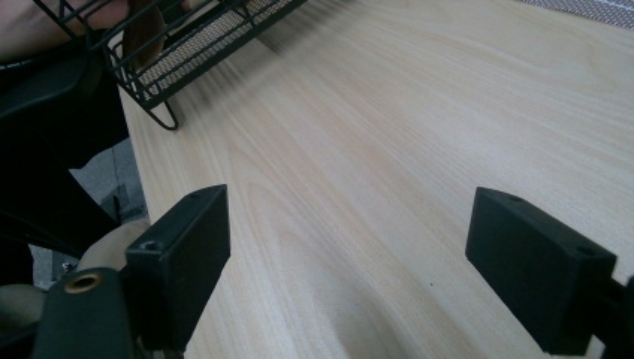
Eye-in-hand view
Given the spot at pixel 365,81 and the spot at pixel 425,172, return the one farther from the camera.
the spot at pixel 365,81
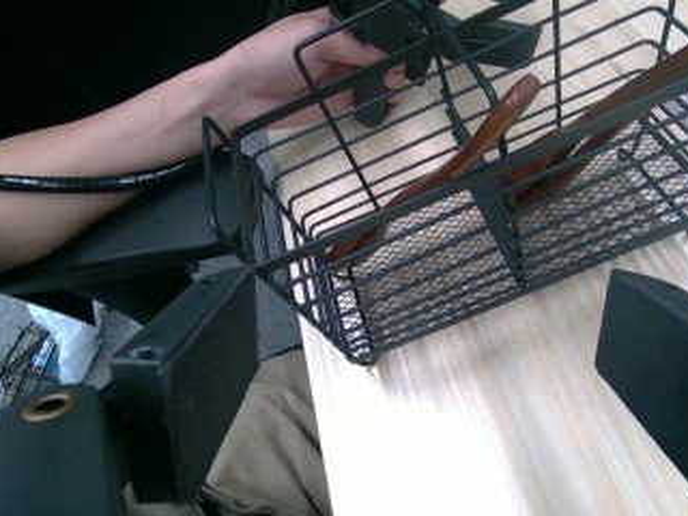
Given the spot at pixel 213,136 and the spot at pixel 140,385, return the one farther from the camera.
the spot at pixel 213,136
